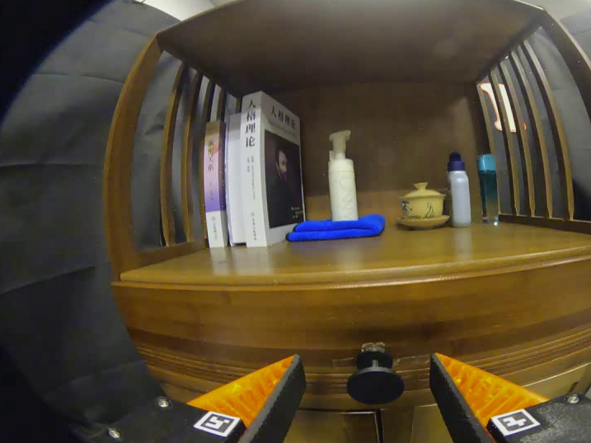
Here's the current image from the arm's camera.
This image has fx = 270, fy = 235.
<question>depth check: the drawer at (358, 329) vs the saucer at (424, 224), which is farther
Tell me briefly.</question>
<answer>The saucer is more distant.</answer>
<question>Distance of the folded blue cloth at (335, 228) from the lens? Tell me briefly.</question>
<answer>Close to 37.6cm.</answer>
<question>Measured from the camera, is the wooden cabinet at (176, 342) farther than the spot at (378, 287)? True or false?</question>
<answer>True.</answer>
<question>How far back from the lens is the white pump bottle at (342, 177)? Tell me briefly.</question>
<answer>I'd say 44.4cm.</answer>
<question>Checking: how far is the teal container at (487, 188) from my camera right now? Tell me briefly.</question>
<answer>The teal container at (487, 188) sits about 37.5cm away.</answer>
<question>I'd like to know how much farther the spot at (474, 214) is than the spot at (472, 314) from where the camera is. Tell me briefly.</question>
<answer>28.0cm farther.</answer>
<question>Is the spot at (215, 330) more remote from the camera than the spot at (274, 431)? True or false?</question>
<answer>True.</answer>
